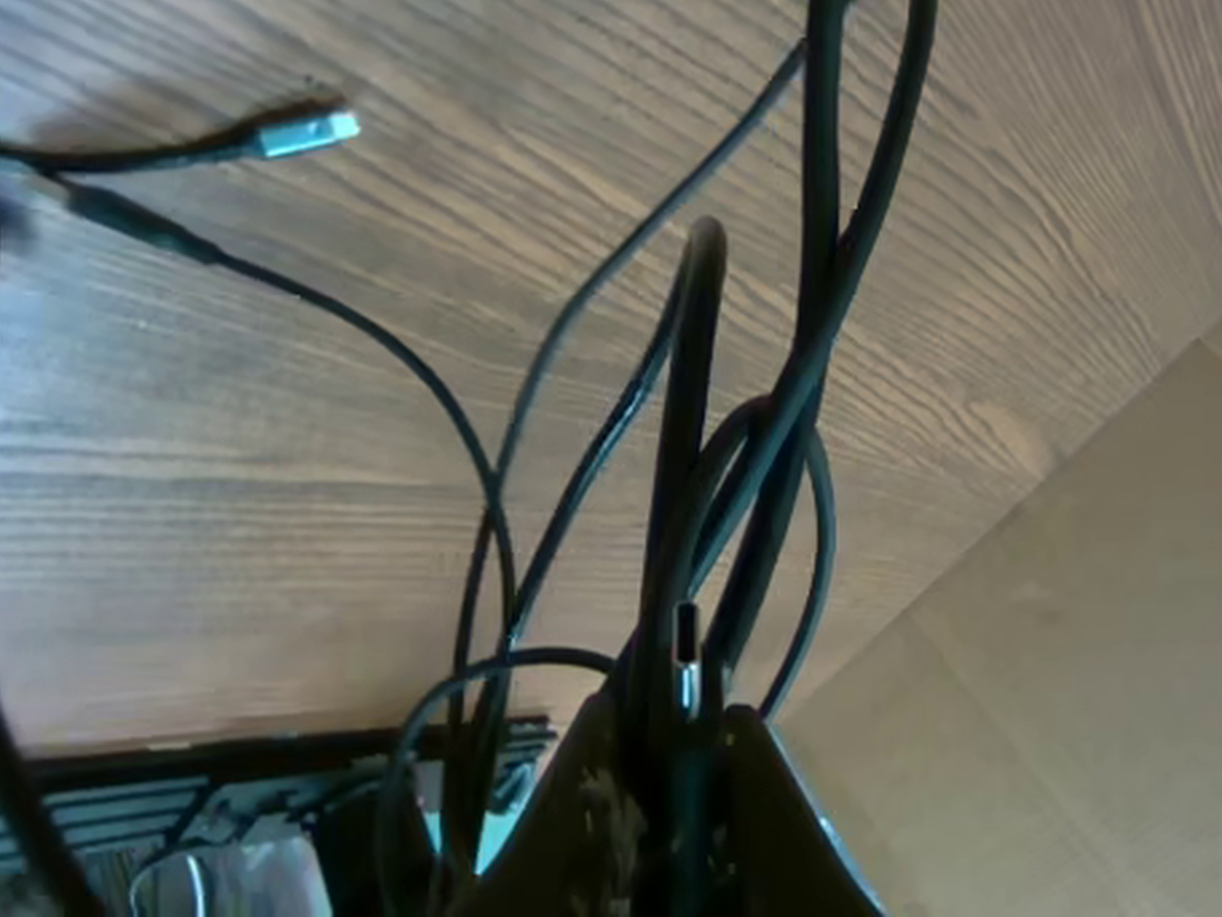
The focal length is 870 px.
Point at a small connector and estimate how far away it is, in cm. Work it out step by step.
Pixel: (296, 135)
Endpoints: (255, 142), (358, 123)
Apparent span = sqrt((358 - 255)^2 + (142 - 123)^2) = 105 px
True span ≈ 3.1 cm
Distance from the camera = focal length * true span / apparent span = 870 * 3.1 / 105 = 25.7 cm
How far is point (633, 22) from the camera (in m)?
0.296
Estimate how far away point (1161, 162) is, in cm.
53.9
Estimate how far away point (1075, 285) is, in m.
0.595
